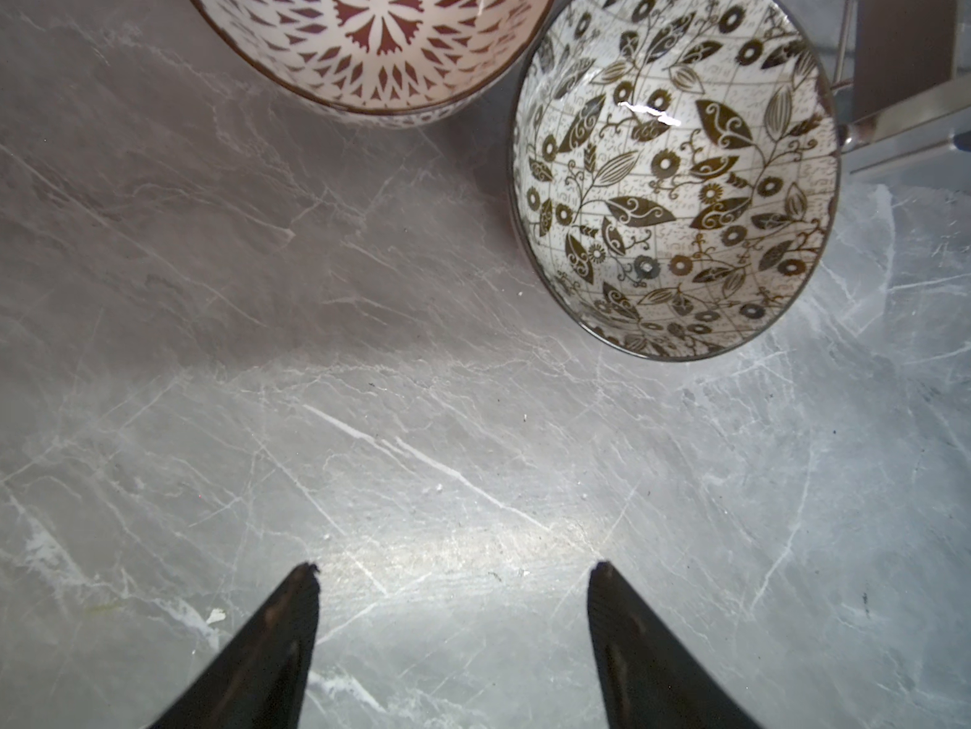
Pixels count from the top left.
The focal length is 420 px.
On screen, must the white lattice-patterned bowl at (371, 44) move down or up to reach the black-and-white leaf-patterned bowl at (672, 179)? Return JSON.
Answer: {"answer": "down"}
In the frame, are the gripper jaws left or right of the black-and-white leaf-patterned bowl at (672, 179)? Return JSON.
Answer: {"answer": "left"}
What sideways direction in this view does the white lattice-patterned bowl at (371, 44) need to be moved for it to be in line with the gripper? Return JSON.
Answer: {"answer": "right"}
